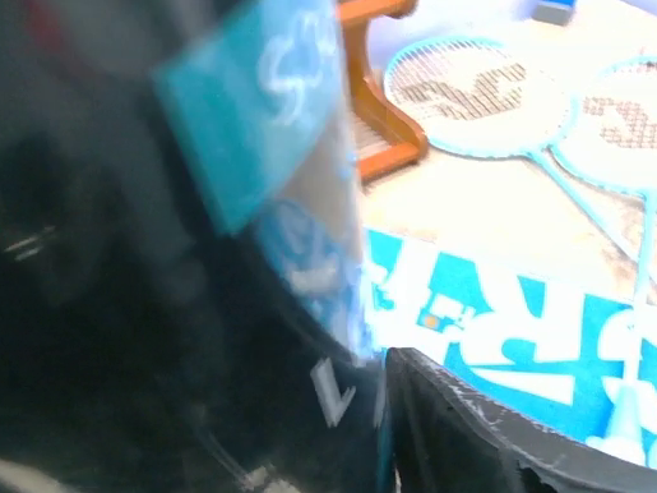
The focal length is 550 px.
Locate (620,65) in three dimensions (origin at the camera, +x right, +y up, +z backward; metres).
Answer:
(0.339, 0.210, -0.674)

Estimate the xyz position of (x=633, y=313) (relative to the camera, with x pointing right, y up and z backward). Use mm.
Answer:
(231, -52, -434)

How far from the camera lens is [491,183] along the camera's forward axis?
554 mm

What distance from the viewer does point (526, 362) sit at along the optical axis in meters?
0.41

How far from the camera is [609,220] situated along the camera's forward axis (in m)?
0.52

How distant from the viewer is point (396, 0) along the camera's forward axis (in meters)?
0.48

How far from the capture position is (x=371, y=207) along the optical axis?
534mm

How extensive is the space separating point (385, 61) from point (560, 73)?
208mm

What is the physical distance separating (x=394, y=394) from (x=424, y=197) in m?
0.44

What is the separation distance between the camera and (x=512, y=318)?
16.85 inches

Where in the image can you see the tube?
[116, 277]

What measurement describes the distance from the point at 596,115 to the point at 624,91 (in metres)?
0.06

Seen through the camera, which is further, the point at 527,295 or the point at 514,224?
the point at 514,224

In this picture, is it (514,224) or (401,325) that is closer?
(401,325)

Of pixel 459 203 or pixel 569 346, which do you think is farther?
pixel 459 203

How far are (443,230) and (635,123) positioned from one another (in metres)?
0.25

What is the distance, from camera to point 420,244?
464 millimetres

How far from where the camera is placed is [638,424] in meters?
0.36
